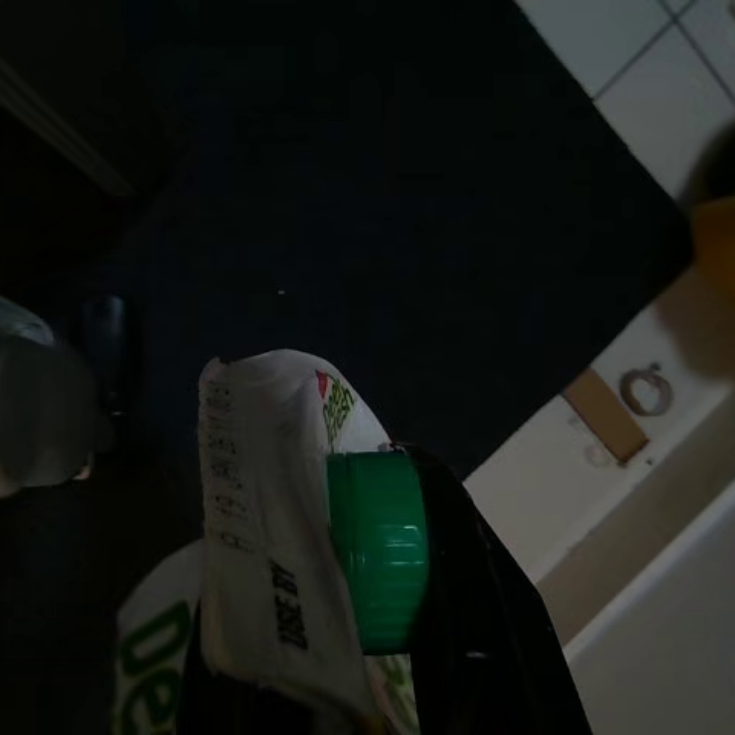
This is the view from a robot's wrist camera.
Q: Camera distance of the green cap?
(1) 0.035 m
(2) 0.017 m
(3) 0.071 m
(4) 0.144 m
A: 3
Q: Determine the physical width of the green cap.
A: 0.011 m
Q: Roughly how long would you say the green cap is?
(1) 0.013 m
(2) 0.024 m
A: 2
